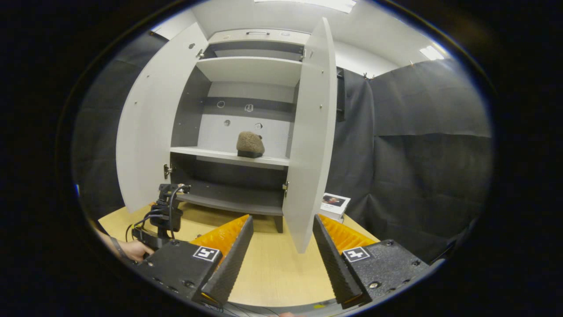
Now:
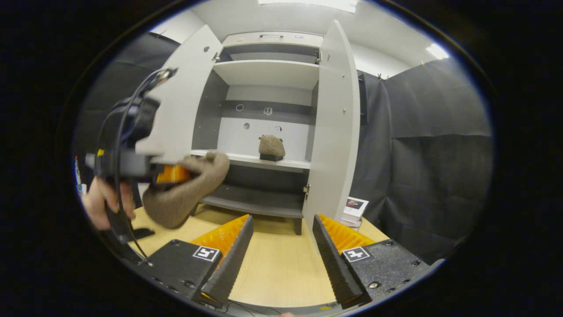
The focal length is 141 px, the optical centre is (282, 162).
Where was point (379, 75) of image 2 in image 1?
[364, 74]
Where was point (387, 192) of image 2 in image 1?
[370, 189]
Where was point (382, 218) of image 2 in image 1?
[366, 215]
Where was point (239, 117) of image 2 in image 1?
[220, 114]
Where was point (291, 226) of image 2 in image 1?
[272, 224]
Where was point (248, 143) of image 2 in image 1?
[227, 140]
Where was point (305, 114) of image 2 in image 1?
[286, 111]
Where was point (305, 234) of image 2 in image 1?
[286, 232]
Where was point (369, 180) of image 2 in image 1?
[351, 177]
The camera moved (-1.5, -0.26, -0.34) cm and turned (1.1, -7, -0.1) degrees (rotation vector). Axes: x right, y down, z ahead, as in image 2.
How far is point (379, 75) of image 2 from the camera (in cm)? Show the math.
In image 1: (364, 74)
Lens distortion: too large to triangulate
Depth ≈ 86.8 cm
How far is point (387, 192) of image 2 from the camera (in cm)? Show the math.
In image 1: (370, 189)
Lens distortion: too large to triangulate
Depth ≈ 93.7 cm
